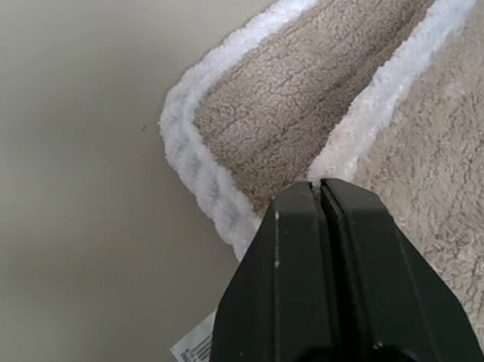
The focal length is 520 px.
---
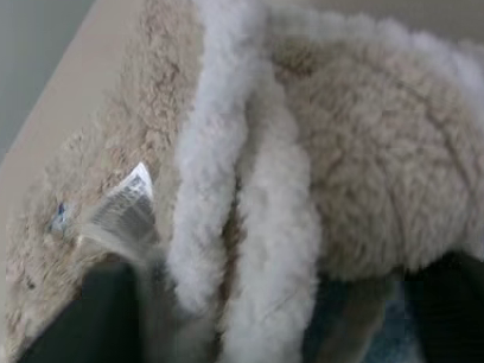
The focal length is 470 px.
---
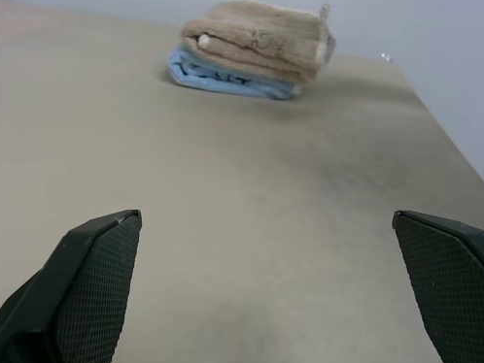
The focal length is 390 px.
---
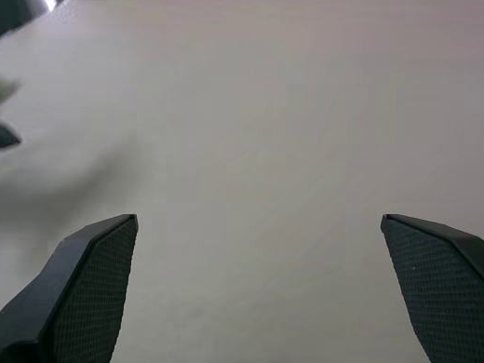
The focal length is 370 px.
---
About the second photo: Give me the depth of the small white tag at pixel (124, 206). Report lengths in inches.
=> 4.6
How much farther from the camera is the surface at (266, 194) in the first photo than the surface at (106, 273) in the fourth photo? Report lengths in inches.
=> 1.6
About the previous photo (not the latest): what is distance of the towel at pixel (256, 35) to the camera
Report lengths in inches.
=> 16.8
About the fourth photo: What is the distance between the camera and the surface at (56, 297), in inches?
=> 2.3
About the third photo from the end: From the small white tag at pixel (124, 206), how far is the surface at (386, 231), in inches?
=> 2.6
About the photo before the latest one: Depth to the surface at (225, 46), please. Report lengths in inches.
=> 17.3
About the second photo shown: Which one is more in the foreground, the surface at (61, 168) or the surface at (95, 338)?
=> surface at (95, 338)
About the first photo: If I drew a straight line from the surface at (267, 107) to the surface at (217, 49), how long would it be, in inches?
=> 1.3
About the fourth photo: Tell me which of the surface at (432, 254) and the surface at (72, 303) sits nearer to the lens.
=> surface at (72, 303)
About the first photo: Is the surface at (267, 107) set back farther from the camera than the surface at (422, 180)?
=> yes
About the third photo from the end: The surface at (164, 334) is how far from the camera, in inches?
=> 3.0
